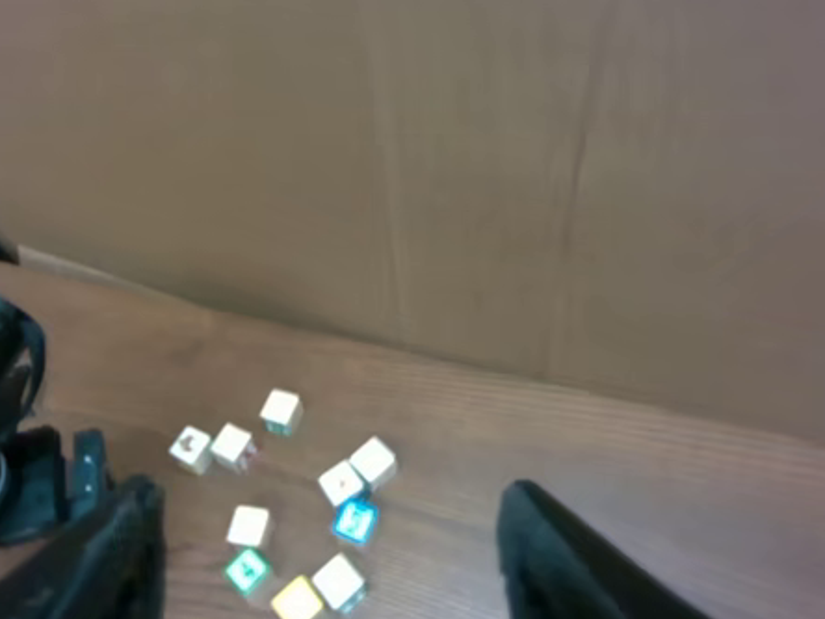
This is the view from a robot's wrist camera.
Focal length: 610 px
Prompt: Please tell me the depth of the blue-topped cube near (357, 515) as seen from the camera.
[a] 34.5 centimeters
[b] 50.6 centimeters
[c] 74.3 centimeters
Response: b

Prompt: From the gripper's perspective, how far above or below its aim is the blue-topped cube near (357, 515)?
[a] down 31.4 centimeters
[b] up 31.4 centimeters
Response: a

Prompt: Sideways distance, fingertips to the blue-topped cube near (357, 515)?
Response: Right 0.8 centimeters

